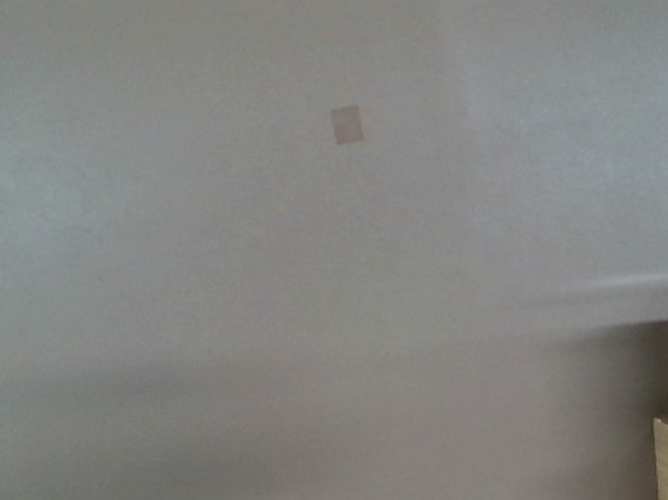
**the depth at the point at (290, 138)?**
The camera is separated from the point at (290, 138) by 56 cm.

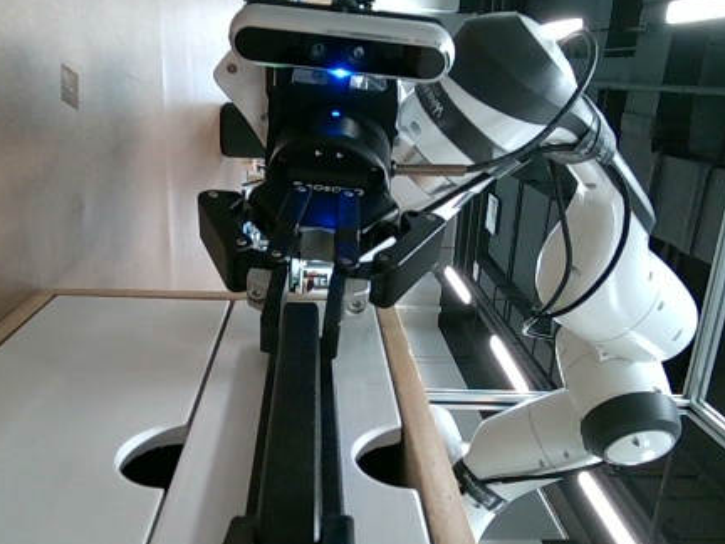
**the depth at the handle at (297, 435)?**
The camera is separated from the handle at (297, 435) by 18 cm.

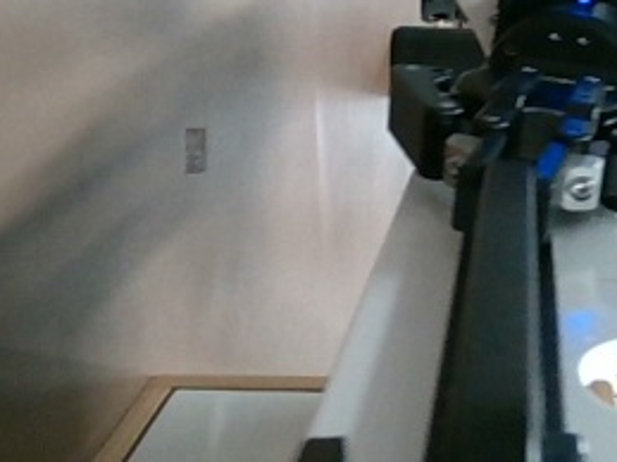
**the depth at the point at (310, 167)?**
The camera is separated from the point at (310, 167) by 77 cm.

